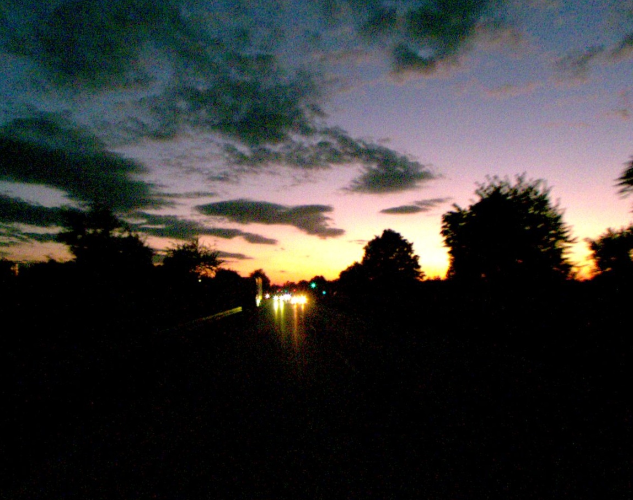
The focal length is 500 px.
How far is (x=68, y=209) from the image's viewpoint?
5203 cm

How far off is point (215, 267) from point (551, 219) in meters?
48.3

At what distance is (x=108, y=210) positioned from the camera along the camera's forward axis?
174ft

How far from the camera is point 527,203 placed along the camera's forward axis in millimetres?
45391

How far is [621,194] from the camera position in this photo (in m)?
30.4

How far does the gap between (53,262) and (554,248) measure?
1613 inches

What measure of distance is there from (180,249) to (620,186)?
58981 millimetres

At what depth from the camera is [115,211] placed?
54.4 metres

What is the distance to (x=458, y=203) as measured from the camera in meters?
53.3

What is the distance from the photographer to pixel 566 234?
4405 cm

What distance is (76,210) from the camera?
52.6m

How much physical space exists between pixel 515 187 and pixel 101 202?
4115 centimetres

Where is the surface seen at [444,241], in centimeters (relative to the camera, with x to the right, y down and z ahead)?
(1258, -65, 5323)

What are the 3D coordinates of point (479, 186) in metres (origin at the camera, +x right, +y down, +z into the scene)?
(13.54, -5.25, 45.50)

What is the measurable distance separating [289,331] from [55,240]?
131 feet

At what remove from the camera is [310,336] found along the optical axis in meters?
19.1

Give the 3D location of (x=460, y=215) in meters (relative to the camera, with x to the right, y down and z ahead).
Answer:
(14.23, -3.23, 53.72)
